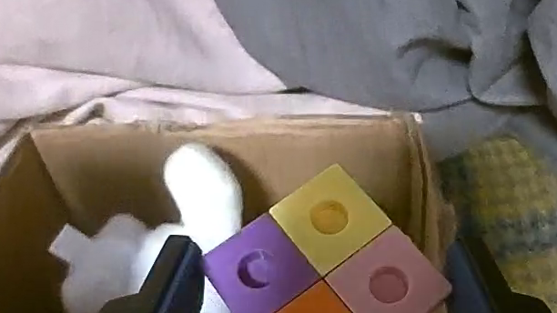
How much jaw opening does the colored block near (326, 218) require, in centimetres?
1.9 cm
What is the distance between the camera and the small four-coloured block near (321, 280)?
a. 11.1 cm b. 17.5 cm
a. 11.1 cm
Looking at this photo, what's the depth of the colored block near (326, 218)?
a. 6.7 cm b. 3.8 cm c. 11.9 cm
c. 11.9 cm
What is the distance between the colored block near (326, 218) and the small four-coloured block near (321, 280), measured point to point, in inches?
0.5 in
